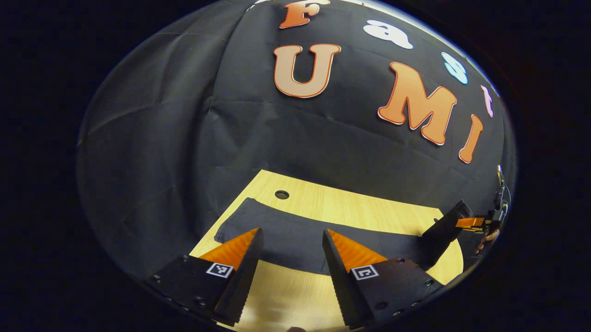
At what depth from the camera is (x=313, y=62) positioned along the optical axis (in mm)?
427

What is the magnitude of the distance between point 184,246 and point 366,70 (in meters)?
1.439

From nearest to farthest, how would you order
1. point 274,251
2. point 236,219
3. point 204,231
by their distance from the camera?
point 274,251, point 236,219, point 204,231

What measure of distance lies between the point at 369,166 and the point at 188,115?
2.810 ft

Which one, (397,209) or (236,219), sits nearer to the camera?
(236,219)

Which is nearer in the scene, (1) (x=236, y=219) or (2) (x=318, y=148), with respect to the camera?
(1) (x=236, y=219)

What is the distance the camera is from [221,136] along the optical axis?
66.1 cm

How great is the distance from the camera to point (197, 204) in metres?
0.741

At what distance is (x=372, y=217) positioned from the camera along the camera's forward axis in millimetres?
535

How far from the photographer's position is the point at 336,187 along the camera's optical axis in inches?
28.04

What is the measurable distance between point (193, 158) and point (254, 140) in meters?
0.334

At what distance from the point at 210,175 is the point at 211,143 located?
218 mm

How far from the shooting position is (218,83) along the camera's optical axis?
51.8 centimetres

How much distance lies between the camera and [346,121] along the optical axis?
527 millimetres

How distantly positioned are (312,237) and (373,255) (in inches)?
14.36

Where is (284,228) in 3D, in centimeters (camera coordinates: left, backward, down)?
(3.4, -42.9, 21.4)

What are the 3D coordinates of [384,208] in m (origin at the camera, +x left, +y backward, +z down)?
(-0.438, -0.603, 0.219)

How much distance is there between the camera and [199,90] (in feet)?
1.544

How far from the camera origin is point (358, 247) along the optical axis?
10.5 centimetres

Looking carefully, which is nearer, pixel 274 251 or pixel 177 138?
pixel 274 251

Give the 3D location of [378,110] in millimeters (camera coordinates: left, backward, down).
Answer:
(-324, -467, -259)

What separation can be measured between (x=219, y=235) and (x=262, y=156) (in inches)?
18.23

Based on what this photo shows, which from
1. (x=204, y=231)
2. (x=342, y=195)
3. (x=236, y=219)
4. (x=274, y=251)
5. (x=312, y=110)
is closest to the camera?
(x=274, y=251)
